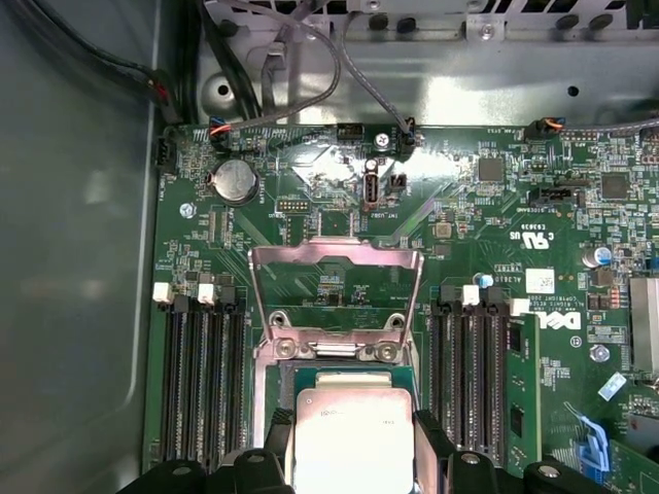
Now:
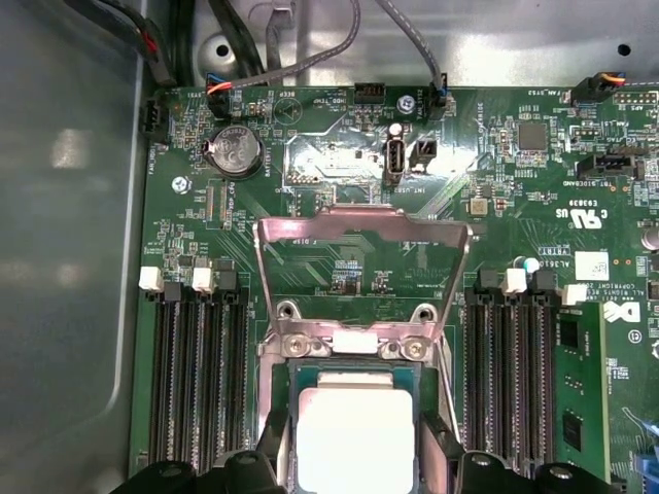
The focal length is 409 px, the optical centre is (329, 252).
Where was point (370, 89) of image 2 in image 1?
[350, 127]
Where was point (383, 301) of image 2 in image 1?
[361, 311]
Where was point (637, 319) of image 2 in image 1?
[578, 327]
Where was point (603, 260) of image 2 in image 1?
[550, 276]
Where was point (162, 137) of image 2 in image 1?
[170, 169]
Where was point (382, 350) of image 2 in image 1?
[360, 353]
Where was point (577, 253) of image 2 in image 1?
[527, 270]
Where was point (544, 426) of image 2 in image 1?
[497, 418]
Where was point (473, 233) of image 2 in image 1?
[438, 252]
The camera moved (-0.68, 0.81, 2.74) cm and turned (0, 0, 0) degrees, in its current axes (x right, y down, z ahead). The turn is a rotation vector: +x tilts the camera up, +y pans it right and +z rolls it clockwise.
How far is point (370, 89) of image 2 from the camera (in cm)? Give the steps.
Same point in image 1: (350, 127)
Lens distortion: small
With the camera's turn undone = (350, 127) rotated by (0, 0, 0) degrees = (350, 127)
Disparity in y = 127 - 89 = 38 px
Pixels from centre = 127 - 252 = -125 px
Depth = (focal length * move down - pixels from centre * move ahead) / disparity = (409 * 0.81 - (-125) * 2.74) / 38 = (331.29 - (-342.5)) / 38 = 673.79 / 38 = 17.7 cm
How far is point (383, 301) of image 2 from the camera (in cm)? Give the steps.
Same point in image 1: (361, 311)
Lens distortion: small
With the camera's turn undone = (361, 311) rotated by (0, 0, 0) degrees = (361, 311)
Disparity in x = 361 - 383 = -22 px
Pixels from centre = 361 - 329 = 32 px
Depth = (focal length * move right - pixels from centre * move ahead) / disparity = (409 * (-0.68) - 32 * 2.74) / (-22) = (-278.12 - 87.68) / (-22) = -365.8 / (-22) = 16.6 cm
